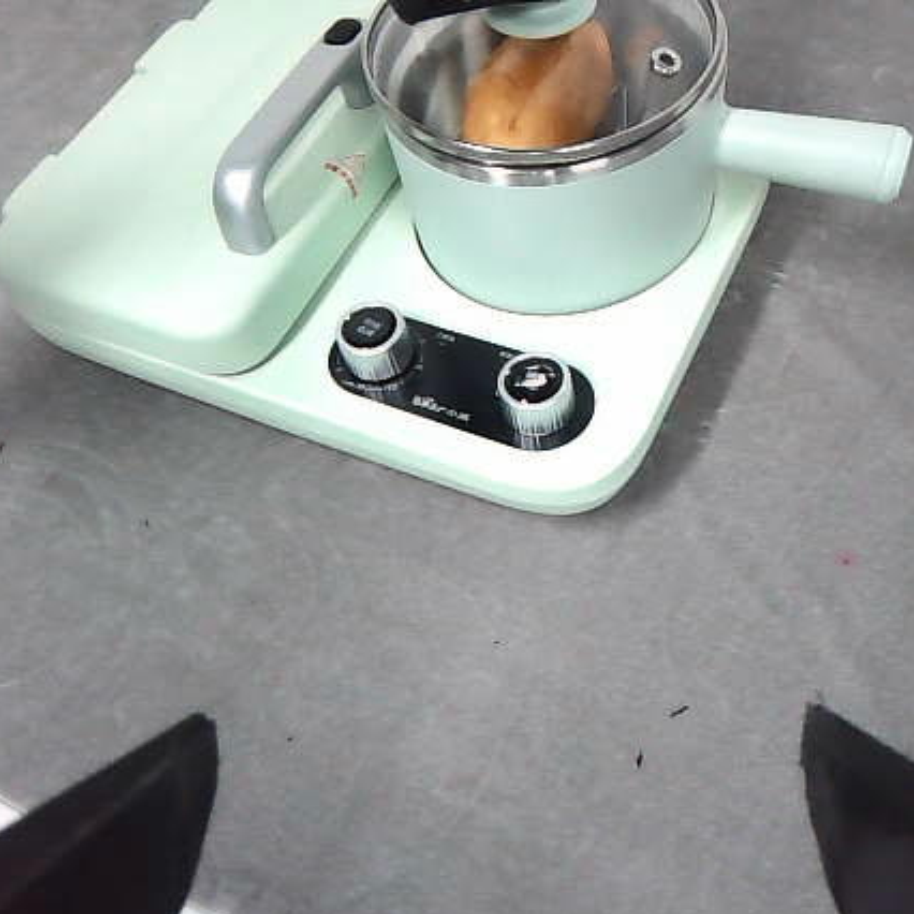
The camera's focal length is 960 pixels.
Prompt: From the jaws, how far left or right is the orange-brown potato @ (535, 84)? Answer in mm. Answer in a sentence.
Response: Measured sideways from the fingers, the position of the orange-brown potato @ (535, 84) is 11 millimetres to the right.

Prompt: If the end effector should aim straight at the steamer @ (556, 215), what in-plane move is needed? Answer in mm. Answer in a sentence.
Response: Before approaching the steamer @ (556, 215), the arm must first move 20 millimetres to the right and 41 millimetres up.

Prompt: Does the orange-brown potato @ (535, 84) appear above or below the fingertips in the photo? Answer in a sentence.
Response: The orange-brown potato @ (535, 84) appears above the fingertips in the photo.

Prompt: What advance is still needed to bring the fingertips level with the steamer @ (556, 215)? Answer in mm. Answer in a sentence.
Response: Measured along the approach axis, the fingertips are short of the steamer @ (556, 215) by 325 millimetres.

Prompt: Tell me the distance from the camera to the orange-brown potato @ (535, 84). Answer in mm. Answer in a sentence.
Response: Relative to the camera, the orange-brown potato @ (535, 84) sits at a depth of 427 millimetres.

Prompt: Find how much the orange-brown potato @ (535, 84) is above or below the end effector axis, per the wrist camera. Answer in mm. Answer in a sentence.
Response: The gripper's vertical error to the orange-brown potato @ (535, 84), expressed in its own frame, is 93 millimetres up.

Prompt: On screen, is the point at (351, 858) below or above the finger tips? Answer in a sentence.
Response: In the camera image, the point at (351, 858) is below the finger tips.

